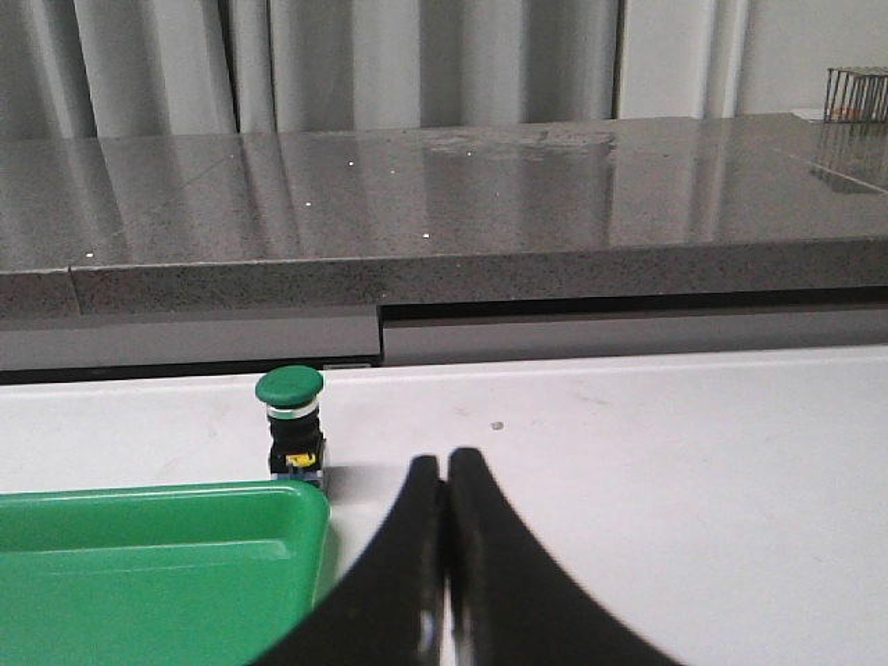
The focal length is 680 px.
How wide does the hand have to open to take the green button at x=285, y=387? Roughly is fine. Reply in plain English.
Roughly 4cm.

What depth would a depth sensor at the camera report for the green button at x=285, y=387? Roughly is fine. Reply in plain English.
Its depth is about 38cm.

